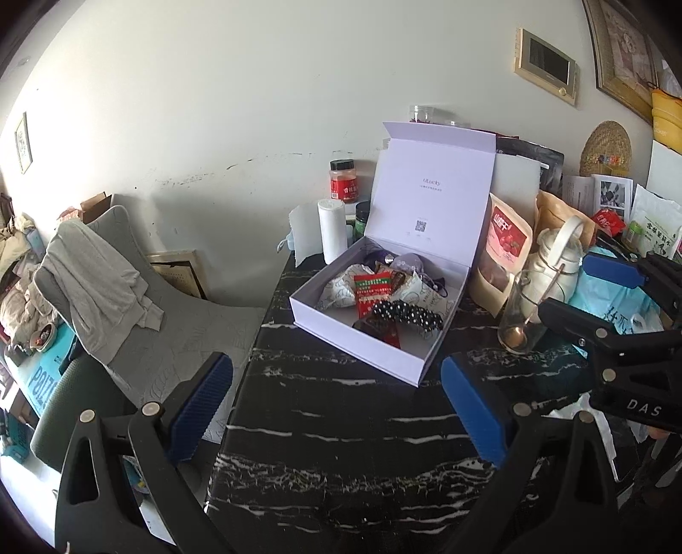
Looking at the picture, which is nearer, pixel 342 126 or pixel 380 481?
pixel 380 481

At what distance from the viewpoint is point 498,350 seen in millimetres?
346

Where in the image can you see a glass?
(518, 320)

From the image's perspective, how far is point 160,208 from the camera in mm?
773

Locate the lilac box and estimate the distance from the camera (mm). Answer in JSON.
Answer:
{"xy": [362, 350], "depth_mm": 354}

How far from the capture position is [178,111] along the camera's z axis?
0.569 meters

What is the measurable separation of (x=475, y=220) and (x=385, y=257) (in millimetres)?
188

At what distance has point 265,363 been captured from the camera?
0.373 metres

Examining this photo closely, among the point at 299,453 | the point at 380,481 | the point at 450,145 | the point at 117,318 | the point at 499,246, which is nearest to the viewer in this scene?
the point at 380,481

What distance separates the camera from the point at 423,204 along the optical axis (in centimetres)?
46.9

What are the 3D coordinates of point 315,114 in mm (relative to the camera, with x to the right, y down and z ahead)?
(-58, -413, 579)

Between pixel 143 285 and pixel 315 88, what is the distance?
814mm

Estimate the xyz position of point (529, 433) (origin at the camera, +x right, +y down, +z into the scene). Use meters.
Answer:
(0.056, 0.046, 0.051)

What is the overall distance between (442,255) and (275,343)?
329 millimetres

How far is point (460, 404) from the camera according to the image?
0.087m

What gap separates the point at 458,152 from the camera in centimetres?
42.7

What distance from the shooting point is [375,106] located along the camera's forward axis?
552 mm

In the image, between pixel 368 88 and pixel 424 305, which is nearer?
pixel 424 305

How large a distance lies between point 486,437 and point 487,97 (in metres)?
0.742
